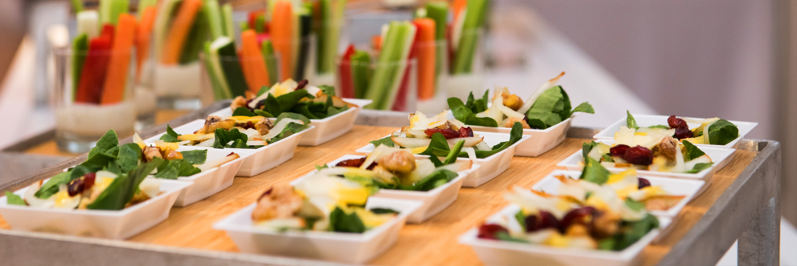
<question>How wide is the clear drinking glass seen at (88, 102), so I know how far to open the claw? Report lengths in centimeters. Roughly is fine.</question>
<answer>7</answer>
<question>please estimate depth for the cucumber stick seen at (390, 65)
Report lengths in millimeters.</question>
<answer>910</answer>
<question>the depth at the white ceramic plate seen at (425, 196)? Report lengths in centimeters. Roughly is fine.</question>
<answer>59</answer>
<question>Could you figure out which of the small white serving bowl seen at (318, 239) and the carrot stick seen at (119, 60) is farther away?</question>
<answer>carrot stick</answer>
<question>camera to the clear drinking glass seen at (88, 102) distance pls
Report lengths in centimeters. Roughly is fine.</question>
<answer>91</answer>
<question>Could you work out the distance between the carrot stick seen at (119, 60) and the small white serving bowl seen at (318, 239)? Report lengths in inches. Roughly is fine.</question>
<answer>17</answer>
